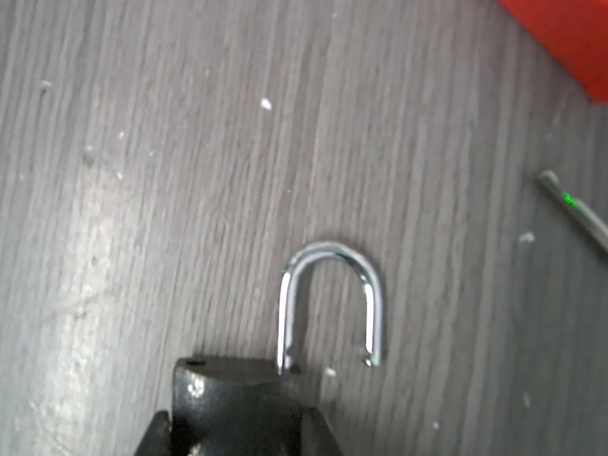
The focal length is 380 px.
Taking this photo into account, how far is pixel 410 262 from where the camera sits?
103 millimetres

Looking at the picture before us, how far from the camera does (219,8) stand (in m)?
0.102

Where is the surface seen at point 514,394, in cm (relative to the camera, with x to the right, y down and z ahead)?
(5.0, 3.8, 10.4)

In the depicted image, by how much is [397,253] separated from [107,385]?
86 mm

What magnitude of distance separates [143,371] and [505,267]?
9.8 centimetres

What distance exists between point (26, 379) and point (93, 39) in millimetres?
95

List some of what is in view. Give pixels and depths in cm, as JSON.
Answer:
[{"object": "small black padlock", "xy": [237, 455], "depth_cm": 8.5}]

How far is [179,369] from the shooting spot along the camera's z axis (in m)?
0.090

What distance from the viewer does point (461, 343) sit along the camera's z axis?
0.341ft

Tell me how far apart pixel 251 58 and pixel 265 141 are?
0.87 inches

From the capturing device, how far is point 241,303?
101mm

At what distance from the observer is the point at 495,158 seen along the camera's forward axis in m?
0.105

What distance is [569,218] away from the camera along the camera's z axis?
10.6 cm

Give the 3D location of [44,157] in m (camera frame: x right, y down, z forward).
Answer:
(-0.076, -0.019, 0.098)

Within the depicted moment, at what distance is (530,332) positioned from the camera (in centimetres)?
10.5
